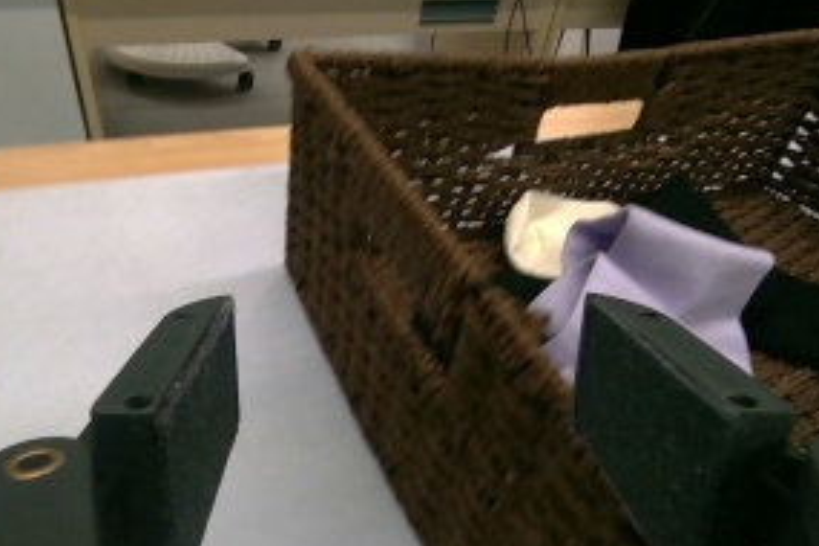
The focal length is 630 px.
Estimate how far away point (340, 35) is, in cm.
150.8
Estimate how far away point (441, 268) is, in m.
0.191
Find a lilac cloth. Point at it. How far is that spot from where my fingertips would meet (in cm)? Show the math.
Where the fingertips would meet: pixel (395, 346), depth ≈ 11.4 cm
Lilac cloth: pixel (639, 257), depth ≈ 30.3 cm
Forward = object depth - fingertip depth = 30.3 - 11.4 = 18.9 cm
Right of the fingertips ≈ 13.5 cm
Down from the fingertips ≈ -3.1 cm
Distance = √(forward² + right² + down²) = √(18.9² + 13.5² + (-3.1)²) = 23.4 cm
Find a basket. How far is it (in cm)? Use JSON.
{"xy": [797, 119], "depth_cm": 43.6}
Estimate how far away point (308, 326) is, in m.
0.348
